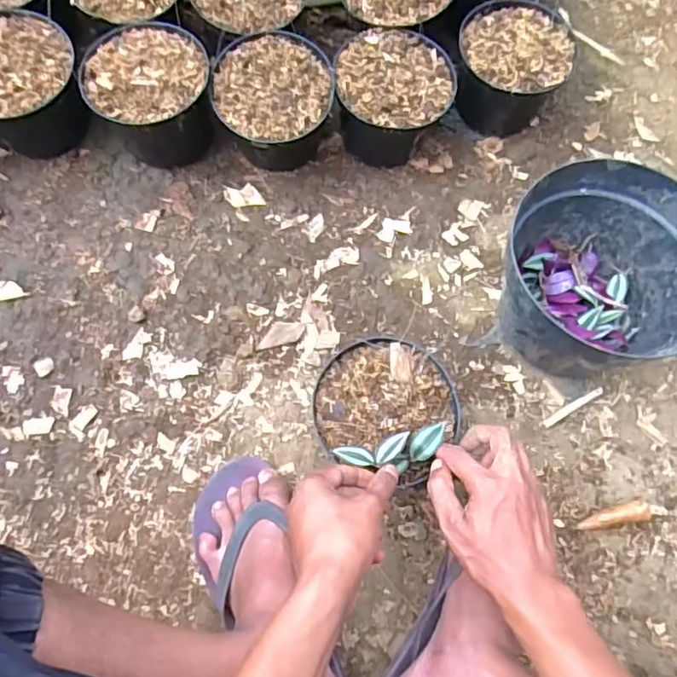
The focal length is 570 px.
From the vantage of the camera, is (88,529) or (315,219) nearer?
(88,529)

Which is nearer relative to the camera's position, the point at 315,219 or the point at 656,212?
the point at 656,212

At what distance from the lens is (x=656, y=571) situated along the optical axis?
0.619m

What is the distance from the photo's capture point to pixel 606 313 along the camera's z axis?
0.647m

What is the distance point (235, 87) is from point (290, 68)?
0.229 ft

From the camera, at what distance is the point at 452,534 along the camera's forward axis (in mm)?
483

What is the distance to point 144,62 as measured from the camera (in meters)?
0.668

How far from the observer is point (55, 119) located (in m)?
0.709

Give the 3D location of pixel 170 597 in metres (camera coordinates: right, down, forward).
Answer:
(-0.175, 0.270, 0.594)

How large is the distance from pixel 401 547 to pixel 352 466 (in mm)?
150

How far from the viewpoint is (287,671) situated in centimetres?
33.9

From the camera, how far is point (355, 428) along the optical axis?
0.560 meters

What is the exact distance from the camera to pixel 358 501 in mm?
455

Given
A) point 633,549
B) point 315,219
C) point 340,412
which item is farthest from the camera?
point 315,219

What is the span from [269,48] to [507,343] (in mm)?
459

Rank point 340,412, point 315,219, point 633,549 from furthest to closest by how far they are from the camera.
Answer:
point 315,219, point 633,549, point 340,412

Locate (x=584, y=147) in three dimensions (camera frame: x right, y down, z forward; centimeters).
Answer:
(33.7, -26.2, 78.0)

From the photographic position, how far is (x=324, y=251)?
0.727 metres

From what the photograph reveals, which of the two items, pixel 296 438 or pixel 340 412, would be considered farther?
pixel 296 438

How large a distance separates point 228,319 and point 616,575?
523 millimetres

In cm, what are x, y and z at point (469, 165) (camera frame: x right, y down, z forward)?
(17.8, -23.5, 77.6)

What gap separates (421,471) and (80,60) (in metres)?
0.602

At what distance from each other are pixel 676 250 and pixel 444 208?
27.4 centimetres
